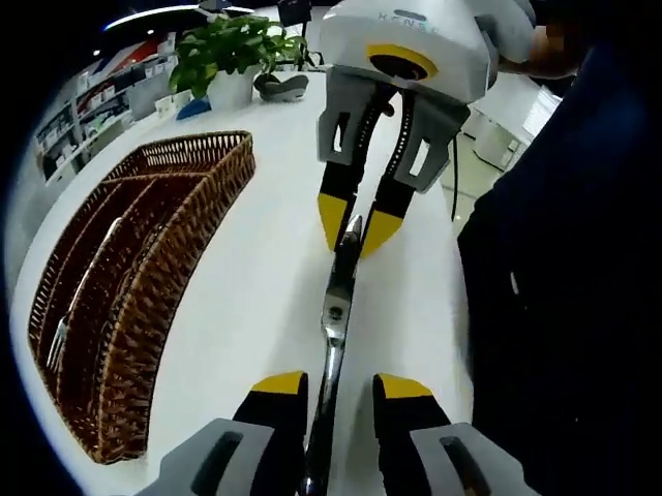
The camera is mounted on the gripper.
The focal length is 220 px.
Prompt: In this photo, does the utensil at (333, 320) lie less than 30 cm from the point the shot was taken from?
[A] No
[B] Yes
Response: B

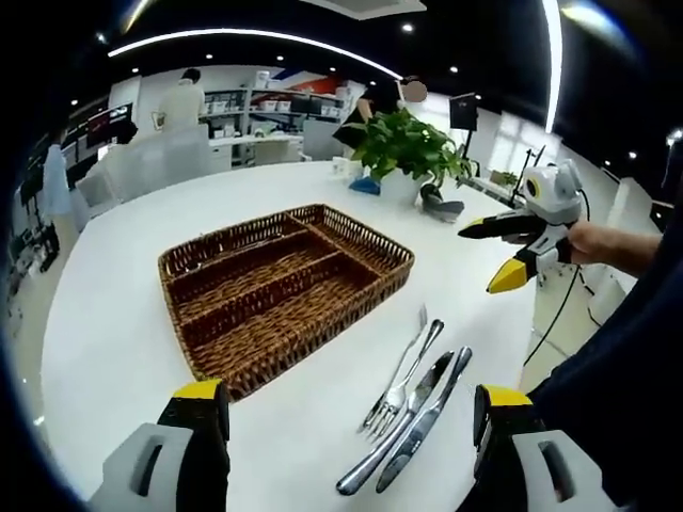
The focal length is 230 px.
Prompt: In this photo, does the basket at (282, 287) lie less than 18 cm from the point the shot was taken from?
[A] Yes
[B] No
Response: B

